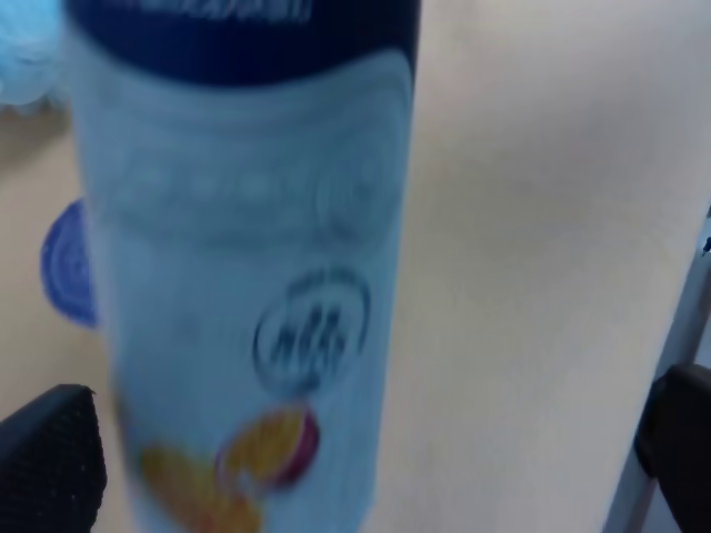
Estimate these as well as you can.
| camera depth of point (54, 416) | 10.4 cm. |
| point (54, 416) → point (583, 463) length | 32.2 cm. |
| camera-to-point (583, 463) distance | 36.6 cm. |
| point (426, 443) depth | 37.5 cm. |
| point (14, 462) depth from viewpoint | 9.3 cm. |
